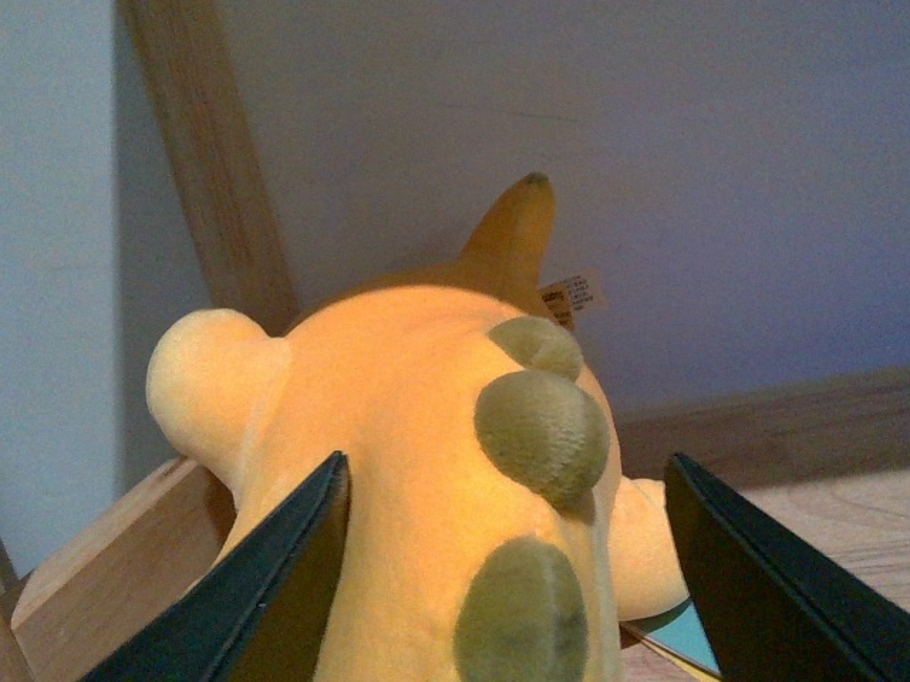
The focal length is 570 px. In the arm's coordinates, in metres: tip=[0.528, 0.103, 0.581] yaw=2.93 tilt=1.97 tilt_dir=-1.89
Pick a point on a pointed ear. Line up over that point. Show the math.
Pointed ear: pixel (515, 229)
Spot straight below the gripper: (499, 473)
Offset right in the picture ≈ 0.038 m
Offset up in the picture ≈ 0.209 m
Picture right, in the arm's axes = (cos(yaw), sin(yaw)) = (cos(2.93), sin(2.93)) = (-0.978, 0.210)
Picture up, in the arm's axes = (-sin(yaw), cos(yaw)) = (-0.210, -0.978)
Move = offset right × picture right + offset up × picture up = 0.038 × (-0.978, 0.210) + 0.209 × (-0.210, -0.978) = (-0.081, -0.196) m
Target = tip + move = (0.528, 0.103) + (-0.081, -0.196) = (0.447, -0.093) m
Length of the move = √((-0.081)² + (-0.196)²) = 0.212 m
Lined up before the move (within 0.02 m)? 0.212 ≥ 0.02, so no
